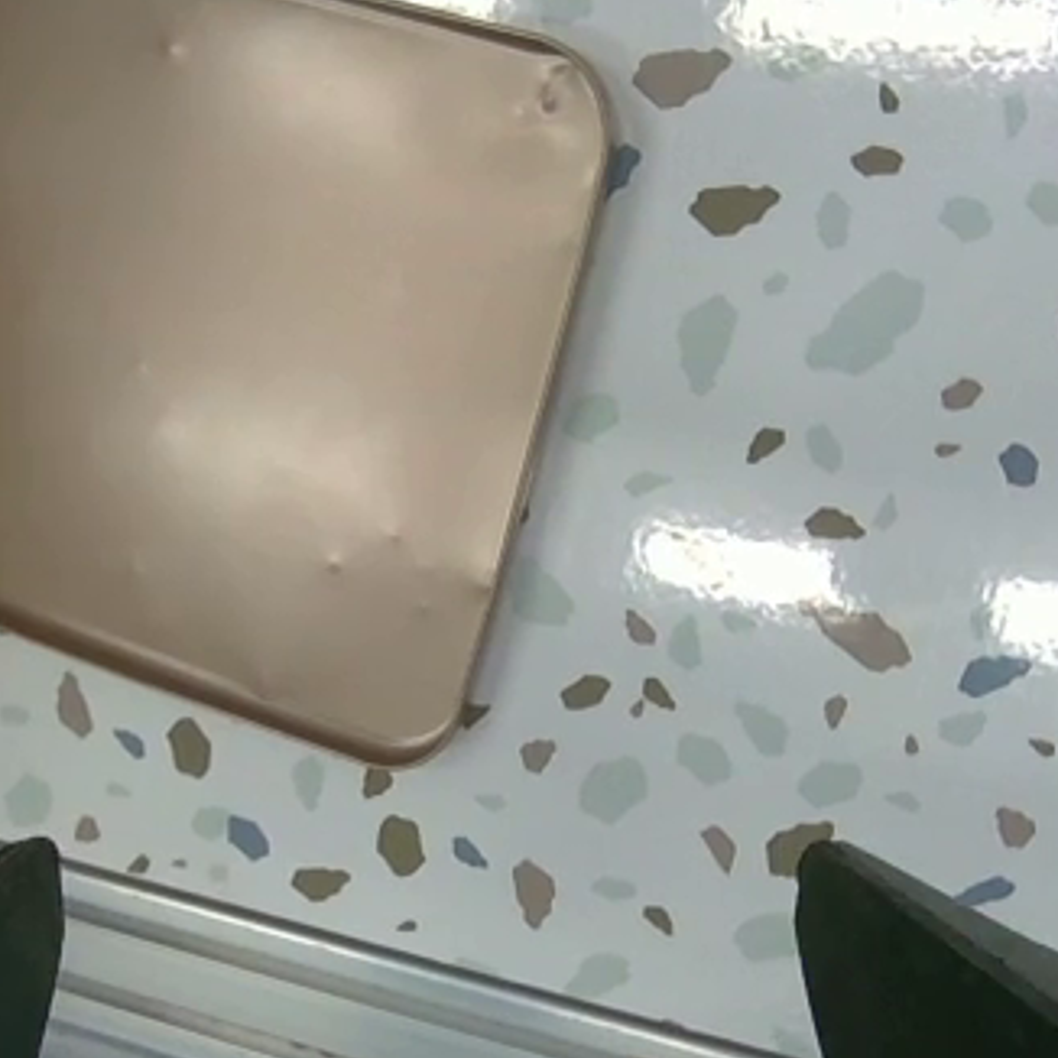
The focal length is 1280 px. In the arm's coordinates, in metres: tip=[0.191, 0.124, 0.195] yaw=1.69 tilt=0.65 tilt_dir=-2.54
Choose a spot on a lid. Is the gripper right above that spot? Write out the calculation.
Lid: at (241, 245)
Where the gripper would land: (684, 574)
Error right in the image ≈ -0.116 m
Error up in the image ≈ 0.078 m
Image right, in the arm's axes = (cos(yaw), sin(yaw)) = (cos(1.69), sin(1.69)) = (-0.119, 0.993)
Image up, in the arm's axes = (-sin(yaw), cos(yaw)) = (-0.993, -0.119)
Move = error right * image right + error up * image up = -0.116 * (-0.119, 0.993) + 0.078 * (-0.993, -0.119) = (-0.064, -0.124) m
Target = tip + move = (0.191, 0.124) + (-0.064, -0.124) = (0.127, 0.000) m
Distance to move = sqrt((-0.064)^2 + (-0.124)^2) = 0.140 m
Lined up (within 0.02 m)? 0.140 >= 0.02, so no
